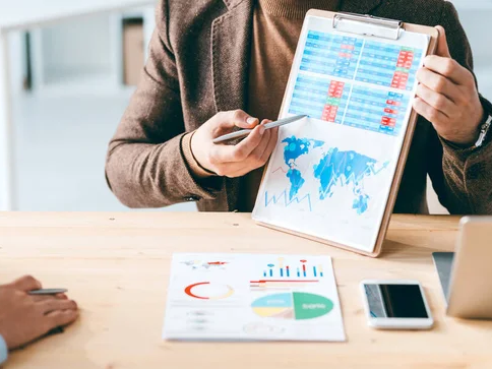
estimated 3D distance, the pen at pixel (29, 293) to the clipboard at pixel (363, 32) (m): 0.57
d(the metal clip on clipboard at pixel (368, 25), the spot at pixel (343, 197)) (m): 0.23
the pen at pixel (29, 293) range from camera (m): 1.39
